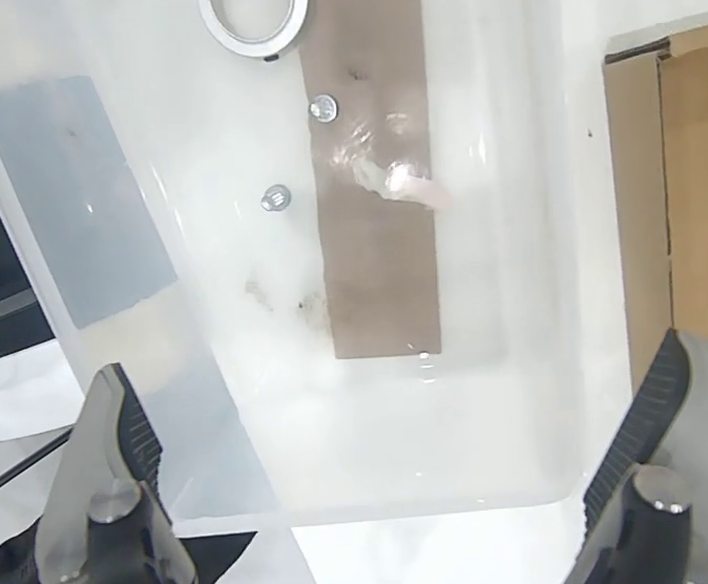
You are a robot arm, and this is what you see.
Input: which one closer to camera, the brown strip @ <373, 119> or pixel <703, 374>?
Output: pixel <703, 374>
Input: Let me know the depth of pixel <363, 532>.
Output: roughly 33.7cm
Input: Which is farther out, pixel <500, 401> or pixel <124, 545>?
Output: pixel <500, 401>
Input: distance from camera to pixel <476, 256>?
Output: roughly 26.9cm
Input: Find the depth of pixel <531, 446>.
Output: roughly 30.3cm
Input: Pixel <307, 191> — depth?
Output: roughly 26.6cm
